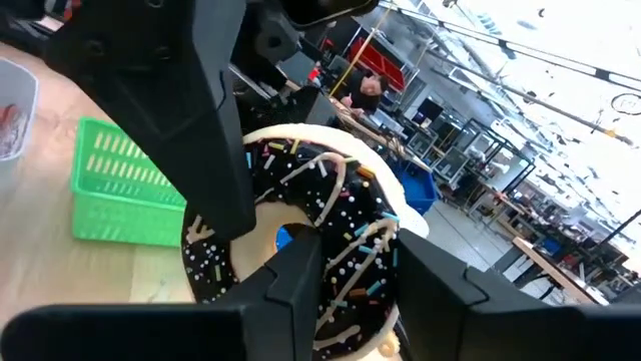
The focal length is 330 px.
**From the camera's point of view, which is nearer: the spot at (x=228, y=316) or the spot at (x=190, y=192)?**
the spot at (x=228, y=316)

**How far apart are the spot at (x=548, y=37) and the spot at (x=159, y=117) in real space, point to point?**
520.2 centimetres

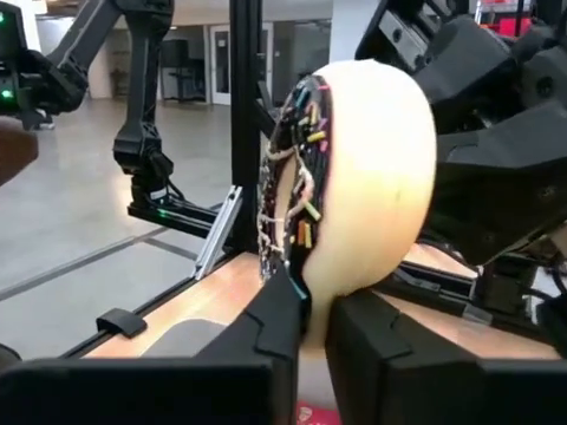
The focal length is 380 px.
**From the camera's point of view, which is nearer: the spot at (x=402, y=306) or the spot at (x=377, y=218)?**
the spot at (x=377, y=218)

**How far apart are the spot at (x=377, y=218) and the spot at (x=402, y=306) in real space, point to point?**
45.7 centimetres

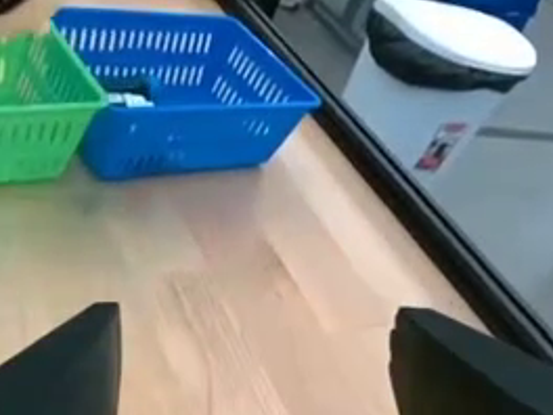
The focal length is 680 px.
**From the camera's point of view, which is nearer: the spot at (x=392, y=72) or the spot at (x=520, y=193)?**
the spot at (x=392, y=72)

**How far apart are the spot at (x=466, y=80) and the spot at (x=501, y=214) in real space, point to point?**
88.5 centimetres

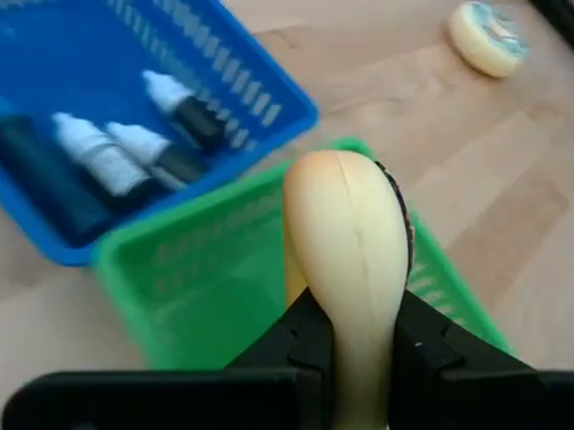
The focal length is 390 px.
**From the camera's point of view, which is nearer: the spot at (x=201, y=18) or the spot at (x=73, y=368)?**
the spot at (x=73, y=368)

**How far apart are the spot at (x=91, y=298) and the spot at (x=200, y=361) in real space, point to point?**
4.9 centimetres

